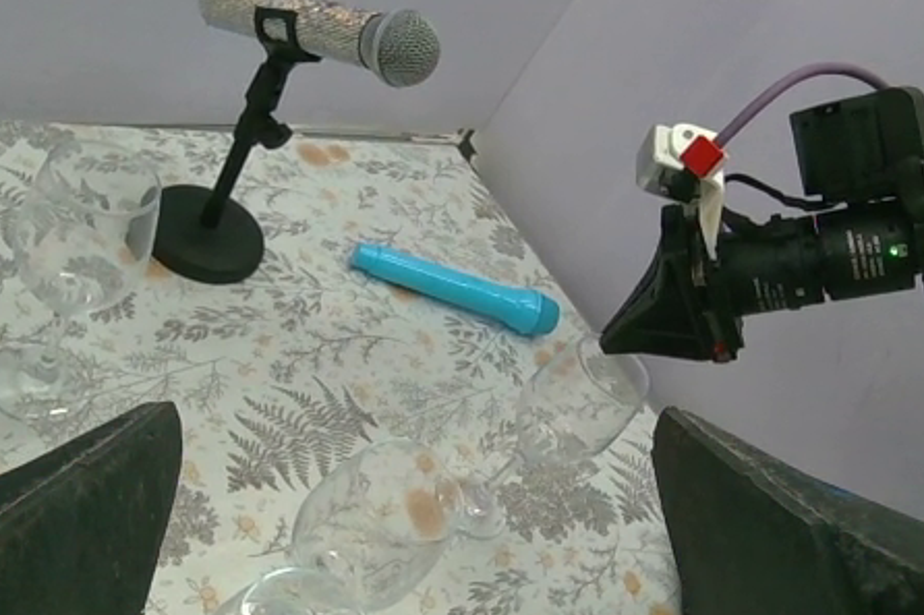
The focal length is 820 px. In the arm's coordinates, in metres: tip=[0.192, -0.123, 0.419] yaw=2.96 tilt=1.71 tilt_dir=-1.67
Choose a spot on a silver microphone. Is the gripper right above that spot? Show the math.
Silver microphone: pixel (392, 44)
Where the gripper would land: below the image
Gap right in the image ≈ 0.028 m
Gap up in the image ≈ 0.424 m
Image right, in the arm's axes = (cos(yaw), sin(yaw)) = (cos(2.96), sin(2.96)) = (-0.984, 0.181)
Image up, in the arm's axes = (-sin(yaw), cos(yaw)) = (-0.181, -0.984)
Move = gap right × image right + gap up × image up = 0.028 × (-0.984, 0.181) + 0.424 × (-0.181, -0.984) = (-0.104, -0.412) m
New position = tip + move = (0.192, -0.123) + (-0.104, -0.412) = (0.088, -0.535) m
Length of the move = √((-0.104)² + (-0.412)²) = 0.425 m
Lined up (within 0.02 m)? 0.425 ≥ 0.02, so no
